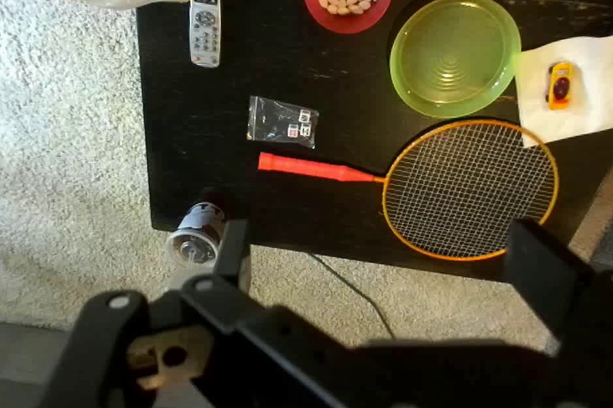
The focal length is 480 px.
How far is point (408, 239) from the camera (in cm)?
93.6
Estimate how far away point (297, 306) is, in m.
1.662
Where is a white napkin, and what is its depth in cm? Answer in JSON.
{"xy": [606, 69], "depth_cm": 71.5}
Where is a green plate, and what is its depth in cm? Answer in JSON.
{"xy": [446, 49], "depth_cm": 72.6}
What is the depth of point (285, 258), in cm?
154.3
